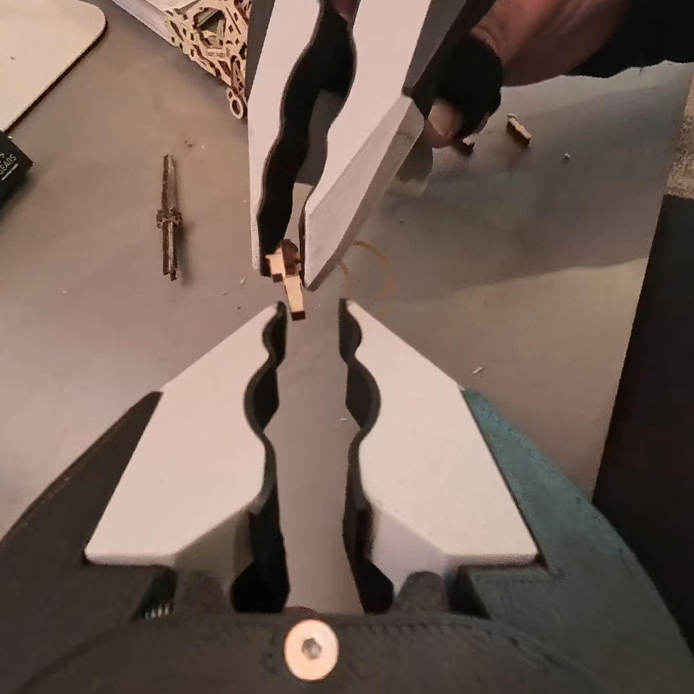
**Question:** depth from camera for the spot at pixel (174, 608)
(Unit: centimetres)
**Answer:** 5.7cm.

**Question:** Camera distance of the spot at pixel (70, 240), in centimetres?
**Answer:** 23.7cm.

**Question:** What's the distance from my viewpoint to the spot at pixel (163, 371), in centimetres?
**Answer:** 20.7cm.

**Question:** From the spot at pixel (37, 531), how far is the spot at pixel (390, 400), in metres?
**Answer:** 0.066m.

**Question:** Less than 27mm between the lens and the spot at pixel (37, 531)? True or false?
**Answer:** False.

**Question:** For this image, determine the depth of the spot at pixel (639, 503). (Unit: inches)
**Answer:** 7.4in.

